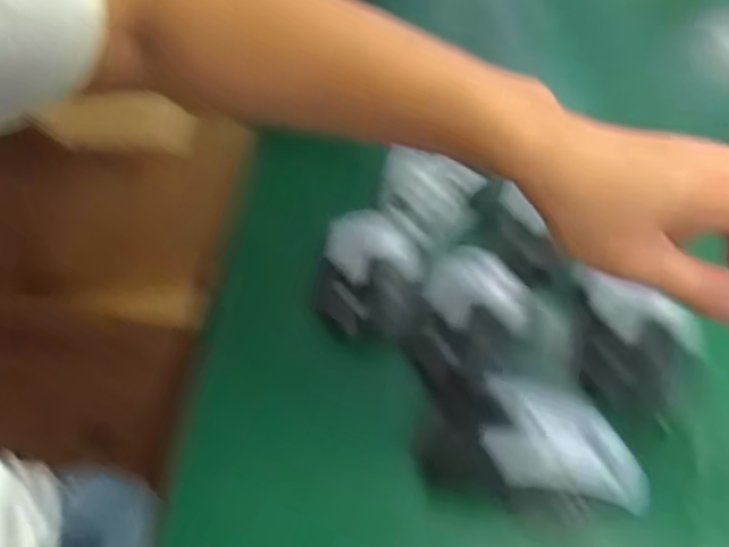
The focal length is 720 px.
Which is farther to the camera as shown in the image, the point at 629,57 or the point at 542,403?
the point at 629,57

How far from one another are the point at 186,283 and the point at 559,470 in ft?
1.308

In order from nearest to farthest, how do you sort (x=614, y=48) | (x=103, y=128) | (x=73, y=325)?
(x=103, y=128) < (x=73, y=325) < (x=614, y=48)

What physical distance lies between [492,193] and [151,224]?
0.303 m

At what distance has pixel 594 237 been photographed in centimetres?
36.4

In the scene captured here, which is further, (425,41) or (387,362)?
(387,362)

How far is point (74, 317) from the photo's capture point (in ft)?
2.695

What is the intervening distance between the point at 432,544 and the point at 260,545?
0.097m

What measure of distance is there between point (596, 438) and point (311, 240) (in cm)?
27.9

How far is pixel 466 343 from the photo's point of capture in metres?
0.471

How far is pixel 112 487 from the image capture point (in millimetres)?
518

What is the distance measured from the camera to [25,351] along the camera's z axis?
33.78 inches

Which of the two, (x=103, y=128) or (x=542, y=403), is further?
(x=103, y=128)

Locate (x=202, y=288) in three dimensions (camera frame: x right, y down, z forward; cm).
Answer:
(-14.8, 1.4, 66.0)

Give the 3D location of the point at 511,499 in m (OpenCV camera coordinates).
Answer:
(0.081, 0.124, 0.394)

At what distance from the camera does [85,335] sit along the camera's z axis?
2.726 ft

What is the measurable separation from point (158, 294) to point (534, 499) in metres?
0.437

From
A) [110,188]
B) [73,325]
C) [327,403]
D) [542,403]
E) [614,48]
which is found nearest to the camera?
[542,403]

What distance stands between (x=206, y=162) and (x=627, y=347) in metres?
0.337

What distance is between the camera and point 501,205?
0.539 m

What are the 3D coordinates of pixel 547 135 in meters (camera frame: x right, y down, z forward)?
(0.090, -0.068, 0.353)

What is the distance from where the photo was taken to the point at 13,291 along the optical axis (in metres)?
0.816

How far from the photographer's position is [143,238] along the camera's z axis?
2.156 ft
